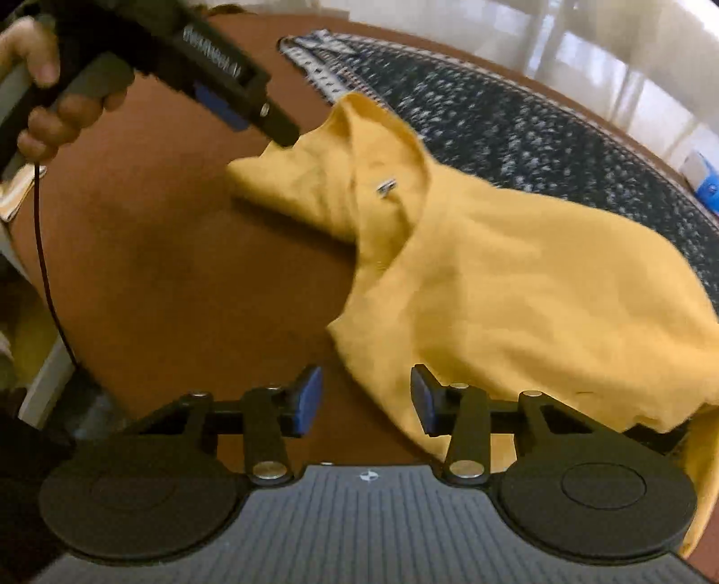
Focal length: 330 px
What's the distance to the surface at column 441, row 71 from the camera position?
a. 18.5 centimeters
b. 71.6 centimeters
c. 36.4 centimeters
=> c
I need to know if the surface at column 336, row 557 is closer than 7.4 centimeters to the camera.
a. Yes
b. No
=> a
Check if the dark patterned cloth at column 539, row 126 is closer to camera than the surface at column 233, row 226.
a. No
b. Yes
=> a
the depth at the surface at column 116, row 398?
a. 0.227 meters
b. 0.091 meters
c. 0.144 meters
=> c
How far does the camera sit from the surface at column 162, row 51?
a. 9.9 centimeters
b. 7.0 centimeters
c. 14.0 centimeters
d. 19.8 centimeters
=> a
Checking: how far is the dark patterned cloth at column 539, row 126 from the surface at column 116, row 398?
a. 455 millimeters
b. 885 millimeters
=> a
